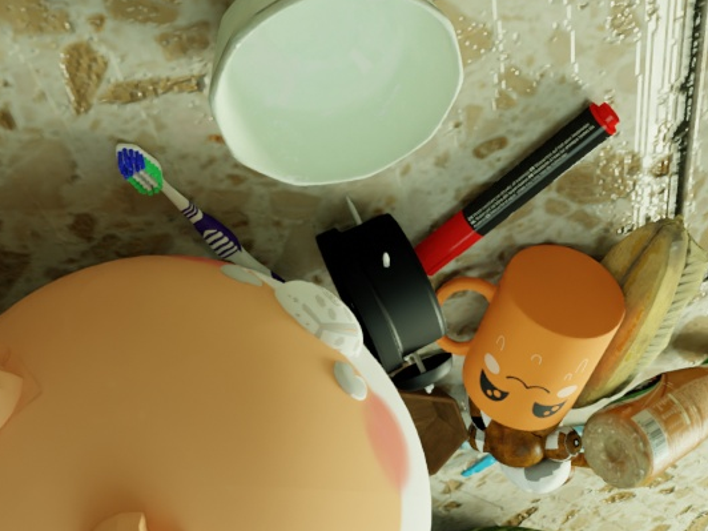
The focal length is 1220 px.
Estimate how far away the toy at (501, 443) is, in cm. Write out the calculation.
Edge pixels: (468, 441), (586, 464)
Actual span across the line of sight ≈ 8.6 cm
Span in the image = sqrt((586 - 468)^2 + (464 - 441)^2) = 120 px
Depth = focal length * actual span / span in the image = 1220 * 8.6 / 120 = 87.4 cm
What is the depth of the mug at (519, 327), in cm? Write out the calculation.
Edge pixels: (437, 294), (623, 294)
Actual span across the line of sight ≈ 11.9 cm
Span in the image = 623 - 437 = 186 px
Depth = focal length * actual span / span in the image = 1220 * 11.9 / 186 = 78.1 cm
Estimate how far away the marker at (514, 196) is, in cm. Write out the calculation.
Edge pixels: (421, 264), (614, 110)
Actual span across the line of sight ≈ 14.3 cm
Span in the image = sqrt((614 - 421)^2 + (264 - 110)^2) = 247 px
Depth = focal length * actual span / span in the image = 1220 * 14.3 / 247 = 70.6 cm
